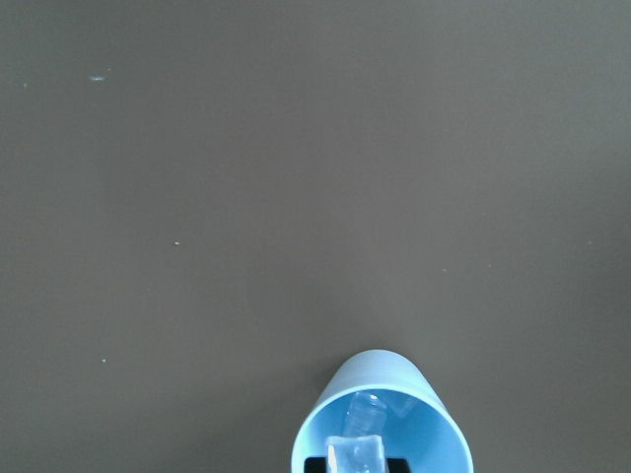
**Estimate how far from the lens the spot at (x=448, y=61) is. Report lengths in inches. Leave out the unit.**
10.2

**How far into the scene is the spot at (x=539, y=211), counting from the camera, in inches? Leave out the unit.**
10.1

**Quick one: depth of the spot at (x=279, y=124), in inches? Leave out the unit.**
10.8

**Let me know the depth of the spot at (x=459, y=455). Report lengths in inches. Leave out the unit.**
7.7

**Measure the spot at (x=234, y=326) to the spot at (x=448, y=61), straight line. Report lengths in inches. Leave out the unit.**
8.0

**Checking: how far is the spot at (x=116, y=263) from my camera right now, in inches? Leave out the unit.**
11.6

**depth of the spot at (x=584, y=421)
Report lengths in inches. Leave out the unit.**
10.3

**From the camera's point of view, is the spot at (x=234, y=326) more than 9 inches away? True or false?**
true

